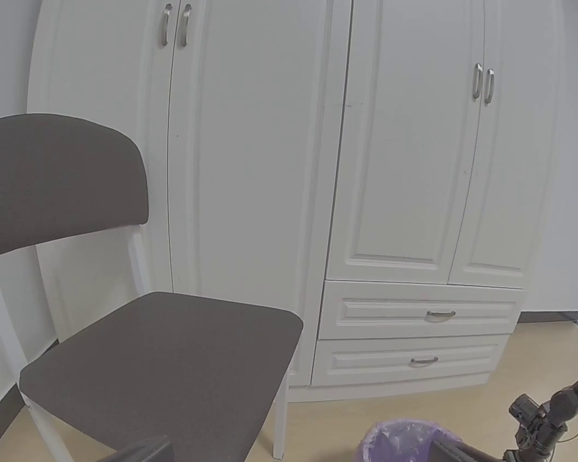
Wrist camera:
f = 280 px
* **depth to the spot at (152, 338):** 41.2 centimetres
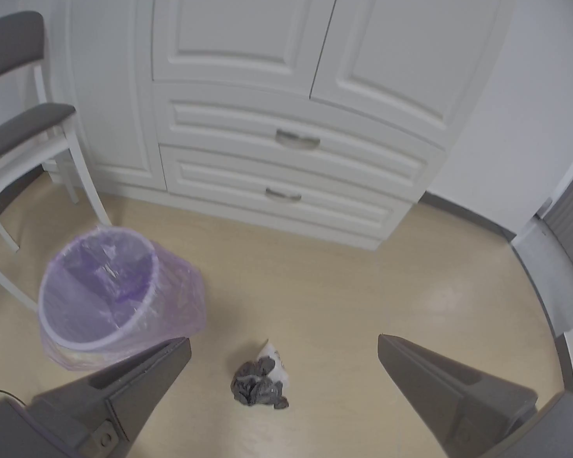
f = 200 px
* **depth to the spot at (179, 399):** 31.5 centimetres
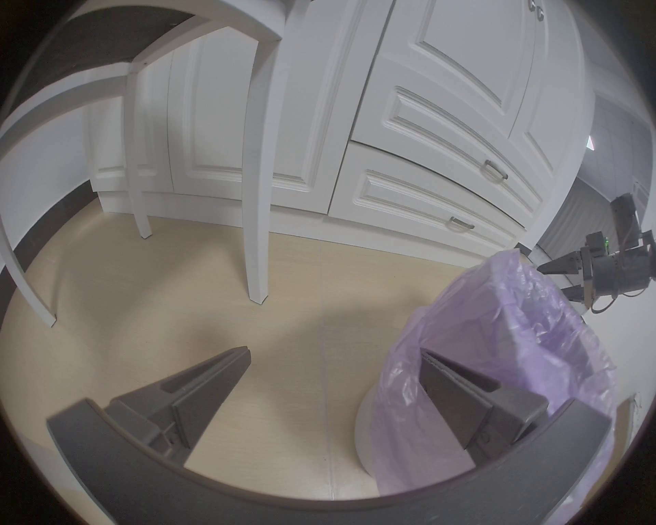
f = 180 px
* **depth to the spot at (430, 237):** 48.8 centimetres
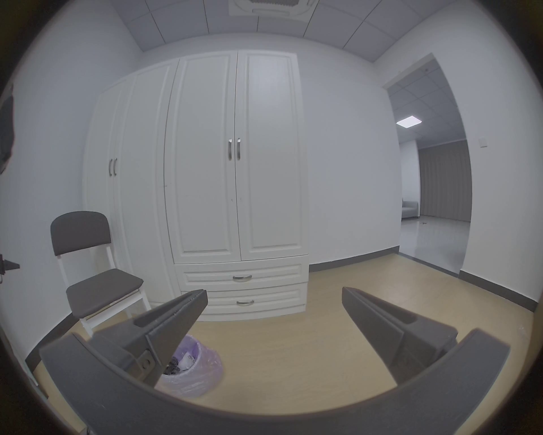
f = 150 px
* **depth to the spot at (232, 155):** 71.4 centimetres
